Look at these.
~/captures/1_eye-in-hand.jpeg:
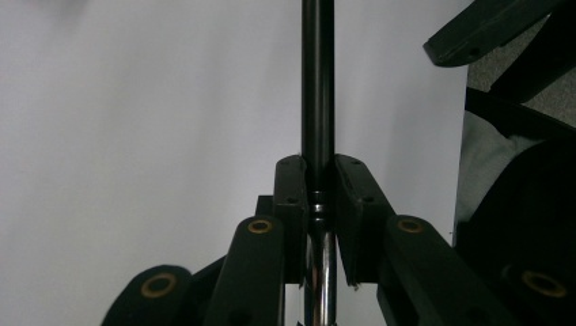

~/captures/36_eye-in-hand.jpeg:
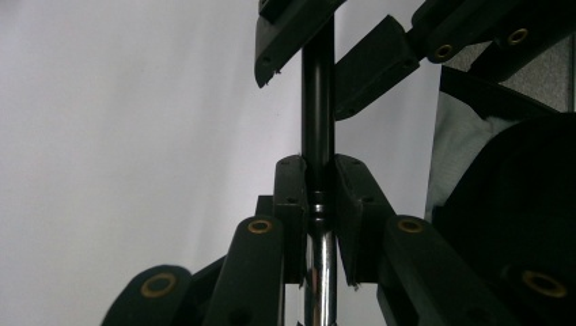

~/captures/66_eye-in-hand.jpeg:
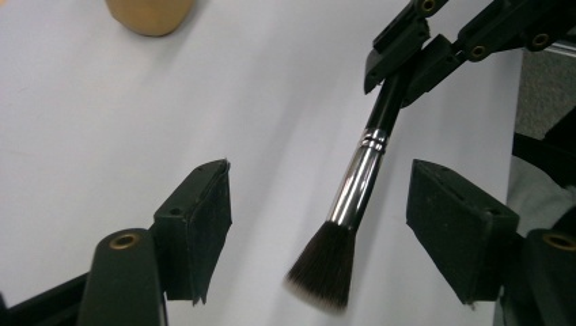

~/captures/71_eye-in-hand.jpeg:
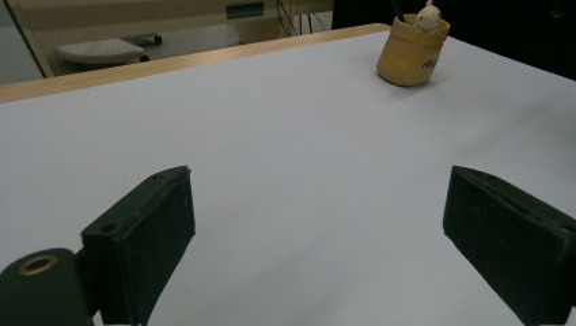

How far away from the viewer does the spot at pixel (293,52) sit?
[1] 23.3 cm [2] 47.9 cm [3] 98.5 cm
2

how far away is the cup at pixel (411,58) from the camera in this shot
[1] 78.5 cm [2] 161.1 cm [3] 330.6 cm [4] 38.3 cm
4

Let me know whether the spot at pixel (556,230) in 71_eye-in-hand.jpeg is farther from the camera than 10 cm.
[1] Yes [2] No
2

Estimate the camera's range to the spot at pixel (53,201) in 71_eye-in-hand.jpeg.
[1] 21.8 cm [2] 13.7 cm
1

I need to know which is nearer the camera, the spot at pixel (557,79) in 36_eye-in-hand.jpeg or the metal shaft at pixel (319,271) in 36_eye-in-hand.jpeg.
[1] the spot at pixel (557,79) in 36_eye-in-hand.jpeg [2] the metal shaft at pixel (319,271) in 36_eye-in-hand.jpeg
2

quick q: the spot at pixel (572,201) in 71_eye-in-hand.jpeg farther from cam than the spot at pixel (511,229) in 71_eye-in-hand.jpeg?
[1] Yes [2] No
1

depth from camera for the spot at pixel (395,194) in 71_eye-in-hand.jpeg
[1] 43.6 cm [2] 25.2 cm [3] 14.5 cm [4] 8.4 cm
2

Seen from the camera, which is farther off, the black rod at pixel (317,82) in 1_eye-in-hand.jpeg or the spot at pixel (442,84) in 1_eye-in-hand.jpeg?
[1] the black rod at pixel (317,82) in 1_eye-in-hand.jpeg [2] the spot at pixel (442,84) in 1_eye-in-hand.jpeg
2

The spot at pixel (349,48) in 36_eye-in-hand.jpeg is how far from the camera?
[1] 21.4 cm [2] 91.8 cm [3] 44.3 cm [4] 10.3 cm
1

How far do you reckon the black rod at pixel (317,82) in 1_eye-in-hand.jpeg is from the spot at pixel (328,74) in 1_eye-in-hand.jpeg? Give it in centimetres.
0.4 cm

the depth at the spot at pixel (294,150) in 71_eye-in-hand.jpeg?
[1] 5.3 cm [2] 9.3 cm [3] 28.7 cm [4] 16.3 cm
3

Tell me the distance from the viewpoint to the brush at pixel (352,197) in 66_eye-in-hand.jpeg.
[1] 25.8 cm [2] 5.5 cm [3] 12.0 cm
3

